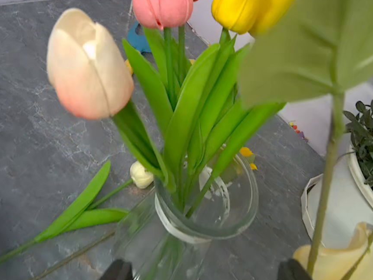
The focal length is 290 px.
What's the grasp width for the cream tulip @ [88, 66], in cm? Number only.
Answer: 3.3
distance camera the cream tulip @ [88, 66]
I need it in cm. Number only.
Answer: 12.3
